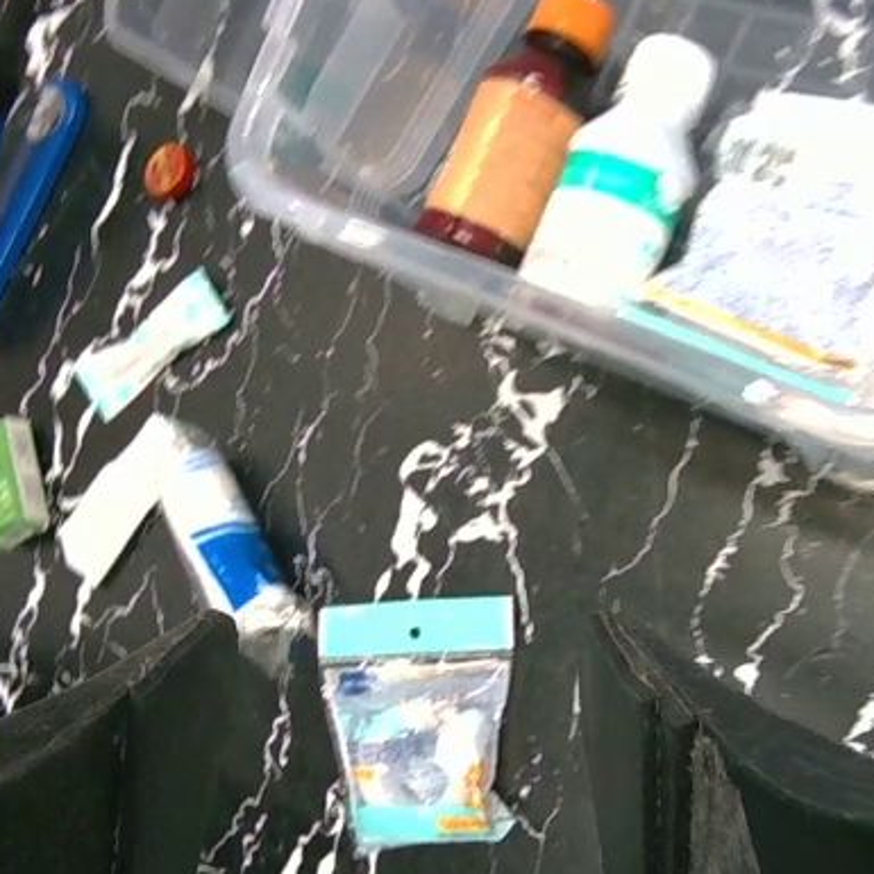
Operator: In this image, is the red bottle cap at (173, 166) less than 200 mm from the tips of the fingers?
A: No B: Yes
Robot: A
